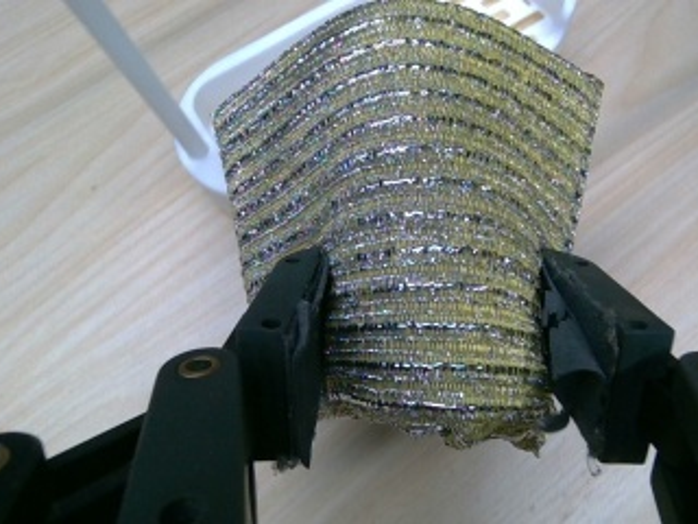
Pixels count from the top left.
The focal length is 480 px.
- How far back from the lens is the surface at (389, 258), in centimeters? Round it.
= 9
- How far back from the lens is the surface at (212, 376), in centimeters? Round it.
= 7
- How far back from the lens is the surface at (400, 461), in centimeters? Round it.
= 16
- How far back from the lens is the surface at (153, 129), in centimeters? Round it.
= 21
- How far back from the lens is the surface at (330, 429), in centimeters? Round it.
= 16
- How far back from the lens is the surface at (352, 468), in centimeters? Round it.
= 16
